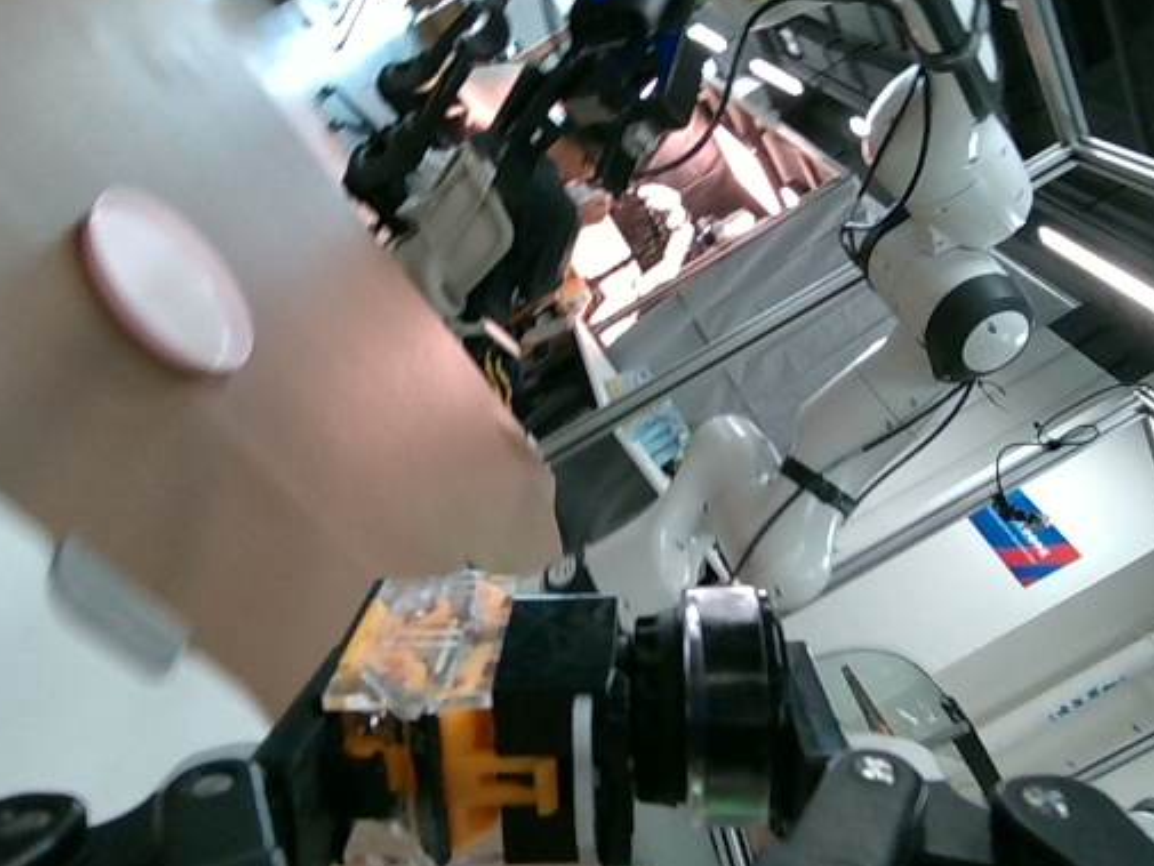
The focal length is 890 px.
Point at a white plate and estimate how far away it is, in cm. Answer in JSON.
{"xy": [161, 277], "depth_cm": 80.0}
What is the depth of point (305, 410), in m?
0.945
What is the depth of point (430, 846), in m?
0.116
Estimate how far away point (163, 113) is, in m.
1.025
